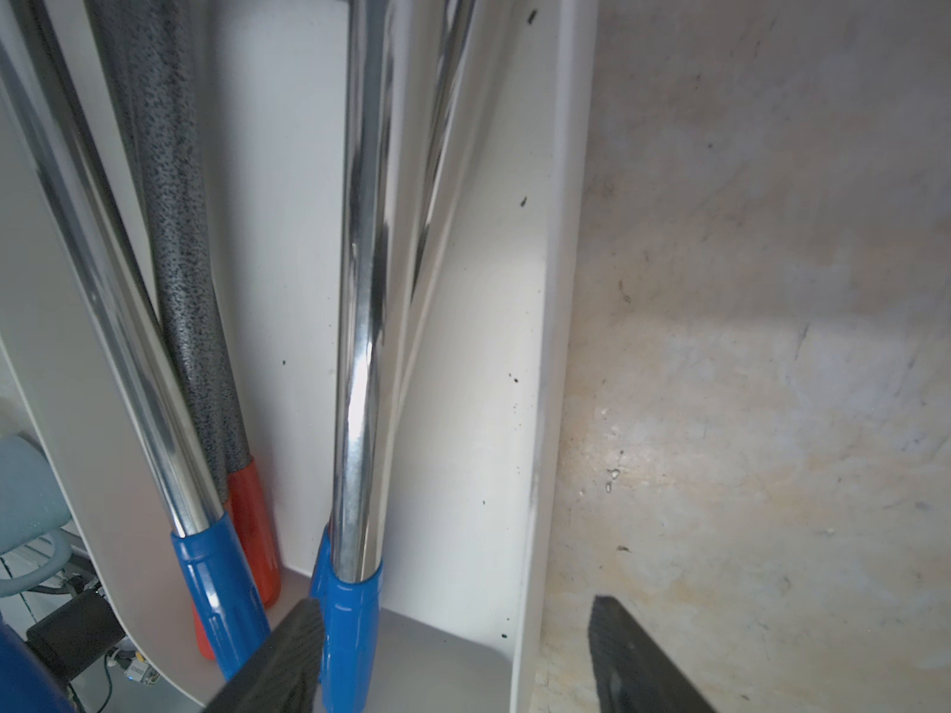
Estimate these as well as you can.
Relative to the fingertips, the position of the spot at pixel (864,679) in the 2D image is lower.
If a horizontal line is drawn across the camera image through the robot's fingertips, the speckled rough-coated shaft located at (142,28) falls above it.
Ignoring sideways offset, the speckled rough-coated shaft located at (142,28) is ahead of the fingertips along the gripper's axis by 114 mm.
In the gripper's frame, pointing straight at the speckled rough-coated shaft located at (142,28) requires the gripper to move up.
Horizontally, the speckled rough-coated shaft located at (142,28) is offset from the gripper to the left.
